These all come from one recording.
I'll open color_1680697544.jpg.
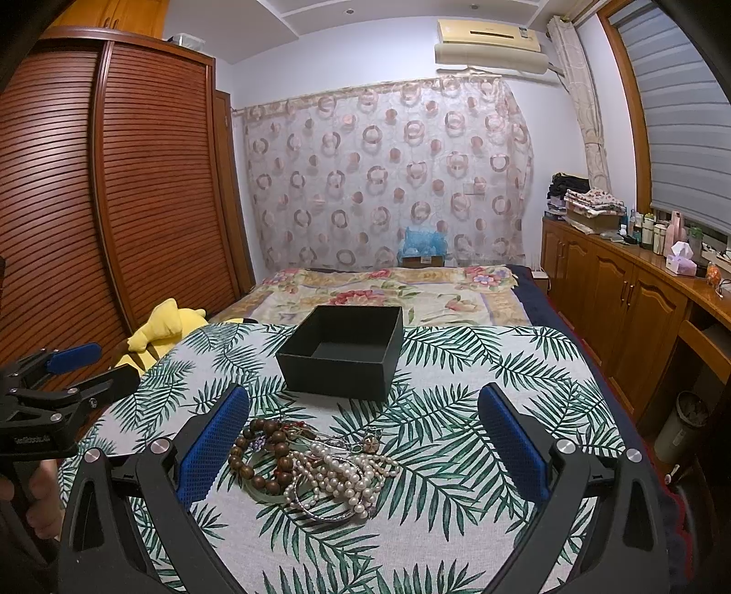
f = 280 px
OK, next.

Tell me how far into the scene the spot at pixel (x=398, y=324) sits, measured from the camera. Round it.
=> That's 0.4 meters.
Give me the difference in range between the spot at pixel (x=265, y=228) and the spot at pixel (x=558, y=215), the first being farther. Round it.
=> Looks like 0.7 meters.
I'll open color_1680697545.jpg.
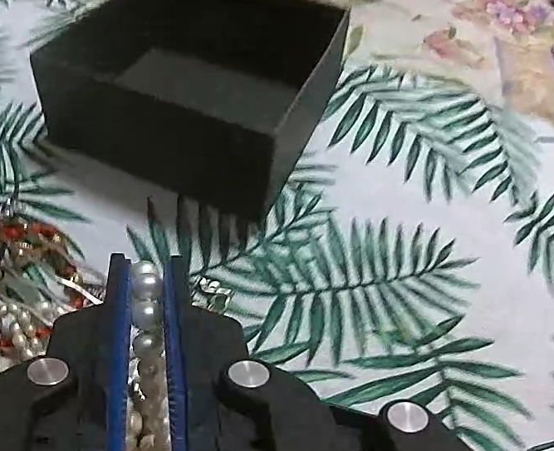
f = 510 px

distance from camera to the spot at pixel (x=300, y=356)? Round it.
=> 0.2 meters or so.
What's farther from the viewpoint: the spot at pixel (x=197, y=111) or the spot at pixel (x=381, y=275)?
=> My answer is the spot at pixel (x=381, y=275).
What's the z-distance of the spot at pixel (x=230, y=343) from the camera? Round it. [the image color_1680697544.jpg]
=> 0.5 meters or so.
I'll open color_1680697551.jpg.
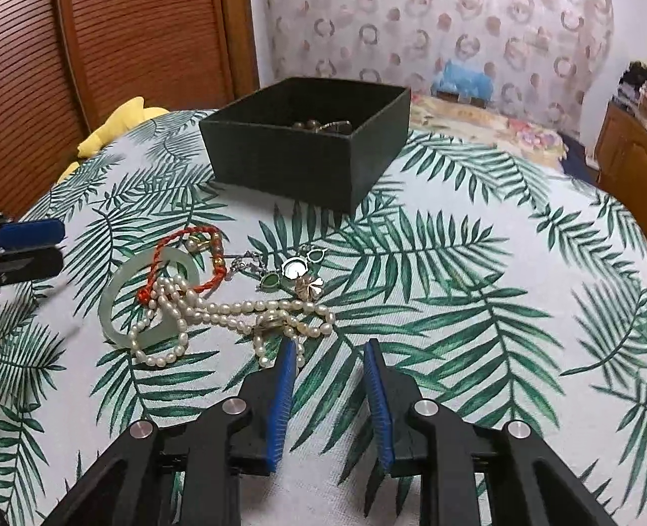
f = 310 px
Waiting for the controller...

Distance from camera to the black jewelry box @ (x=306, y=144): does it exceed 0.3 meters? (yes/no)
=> no
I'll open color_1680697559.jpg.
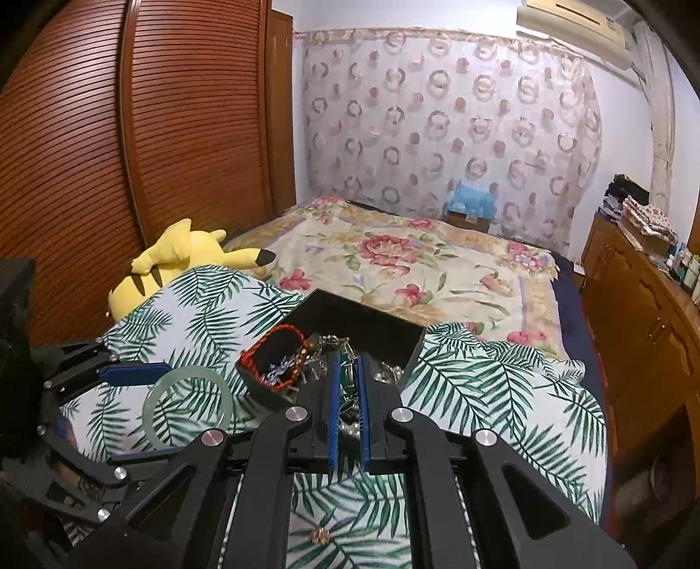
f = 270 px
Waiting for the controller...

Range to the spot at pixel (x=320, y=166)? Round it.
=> I'd say 2.1 meters.
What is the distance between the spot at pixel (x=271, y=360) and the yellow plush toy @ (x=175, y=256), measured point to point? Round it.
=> It comes to 0.6 meters.
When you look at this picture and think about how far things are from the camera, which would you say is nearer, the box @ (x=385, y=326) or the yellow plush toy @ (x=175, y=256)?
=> The closer one is the box.
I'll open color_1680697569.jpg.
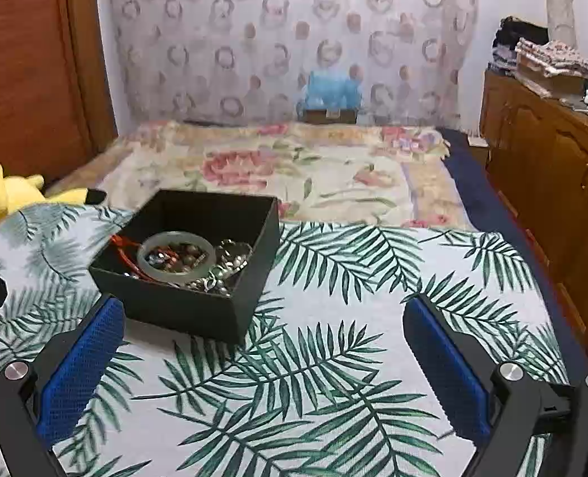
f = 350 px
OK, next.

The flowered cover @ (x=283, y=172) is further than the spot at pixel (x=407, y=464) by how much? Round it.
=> Close to 0.9 meters.
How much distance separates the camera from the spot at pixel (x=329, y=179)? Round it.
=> Maybe 1.1 meters.
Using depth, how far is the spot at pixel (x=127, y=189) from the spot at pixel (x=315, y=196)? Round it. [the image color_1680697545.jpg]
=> approx 0.1 meters
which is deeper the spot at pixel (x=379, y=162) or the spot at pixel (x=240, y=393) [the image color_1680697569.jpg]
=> That would be the spot at pixel (x=379, y=162).
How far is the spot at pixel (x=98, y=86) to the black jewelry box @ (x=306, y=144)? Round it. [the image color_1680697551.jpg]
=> Around 1.0 meters, point to point.
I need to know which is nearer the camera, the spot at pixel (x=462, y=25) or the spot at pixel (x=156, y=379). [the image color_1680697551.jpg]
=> It's the spot at pixel (x=156, y=379).
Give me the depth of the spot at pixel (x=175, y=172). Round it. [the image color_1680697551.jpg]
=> The spot at pixel (x=175, y=172) sits about 0.3 meters away.
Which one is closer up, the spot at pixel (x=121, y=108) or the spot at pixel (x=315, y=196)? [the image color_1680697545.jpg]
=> It looks like the spot at pixel (x=121, y=108) is nearer.
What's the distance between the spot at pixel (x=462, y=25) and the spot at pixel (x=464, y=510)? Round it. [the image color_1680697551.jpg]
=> My estimate is 2.1 meters.
